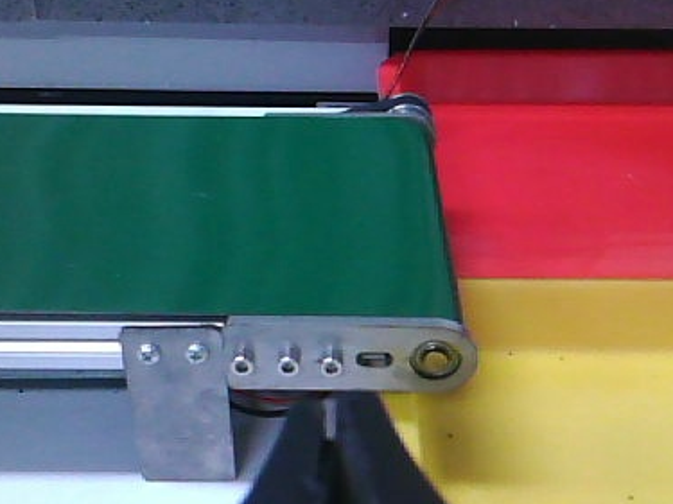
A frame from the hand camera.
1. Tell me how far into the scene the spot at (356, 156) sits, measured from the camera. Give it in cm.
37.7 cm
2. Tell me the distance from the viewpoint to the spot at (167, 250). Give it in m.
0.318 m
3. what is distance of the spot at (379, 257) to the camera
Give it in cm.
31.5 cm
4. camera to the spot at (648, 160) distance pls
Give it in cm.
51.8 cm
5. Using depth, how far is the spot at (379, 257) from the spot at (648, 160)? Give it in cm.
26.8 cm
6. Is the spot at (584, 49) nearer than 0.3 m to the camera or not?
No
